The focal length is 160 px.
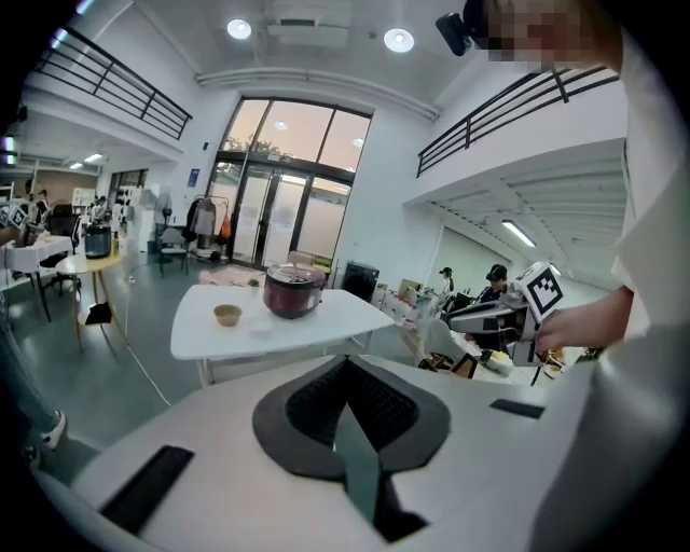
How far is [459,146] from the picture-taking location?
180.9 centimetres

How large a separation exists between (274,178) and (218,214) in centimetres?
154.7

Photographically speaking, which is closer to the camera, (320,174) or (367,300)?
(367,300)

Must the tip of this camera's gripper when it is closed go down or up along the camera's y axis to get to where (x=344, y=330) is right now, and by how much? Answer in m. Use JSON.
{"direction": "down", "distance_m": 0.226}

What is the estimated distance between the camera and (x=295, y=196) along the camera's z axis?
344.3 centimetres

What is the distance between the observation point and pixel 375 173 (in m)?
3.23

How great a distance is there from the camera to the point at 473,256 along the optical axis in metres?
4.06

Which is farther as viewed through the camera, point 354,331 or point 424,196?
point 424,196

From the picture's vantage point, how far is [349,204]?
3.35 meters

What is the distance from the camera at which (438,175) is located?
233.2 centimetres

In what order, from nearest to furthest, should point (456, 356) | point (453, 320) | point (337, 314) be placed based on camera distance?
1. point (453, 320)
2. point (337, 314)
3. point (456, 356)

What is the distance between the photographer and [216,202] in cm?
296.7

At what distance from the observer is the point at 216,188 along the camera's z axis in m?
3.06

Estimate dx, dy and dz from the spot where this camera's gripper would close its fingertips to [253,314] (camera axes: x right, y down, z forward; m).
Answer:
(-0.445, 0.126, 0.584)

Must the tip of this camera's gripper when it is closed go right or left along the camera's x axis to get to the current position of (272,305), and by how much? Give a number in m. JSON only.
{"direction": "left", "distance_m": 0.340}

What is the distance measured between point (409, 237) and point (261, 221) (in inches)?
137.23

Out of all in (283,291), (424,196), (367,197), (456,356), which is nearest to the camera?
(283,291)

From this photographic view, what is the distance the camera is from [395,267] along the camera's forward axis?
12.298 ft

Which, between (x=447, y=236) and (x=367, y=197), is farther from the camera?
(x=447, y=236)

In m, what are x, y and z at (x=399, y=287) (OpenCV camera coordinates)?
(1.282, 0.273, 3.873)

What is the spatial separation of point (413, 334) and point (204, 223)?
191.57 inches

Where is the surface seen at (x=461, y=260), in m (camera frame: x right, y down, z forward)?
(3.230, -0.447, 4.020)

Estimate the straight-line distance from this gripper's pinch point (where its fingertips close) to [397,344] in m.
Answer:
2.46

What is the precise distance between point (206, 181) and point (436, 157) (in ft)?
16.73

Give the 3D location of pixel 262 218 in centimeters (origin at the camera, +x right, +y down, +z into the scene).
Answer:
(-197.6, -135.7, 344.0)

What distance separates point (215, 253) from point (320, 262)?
8.076 feet

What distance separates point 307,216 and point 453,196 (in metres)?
3.12
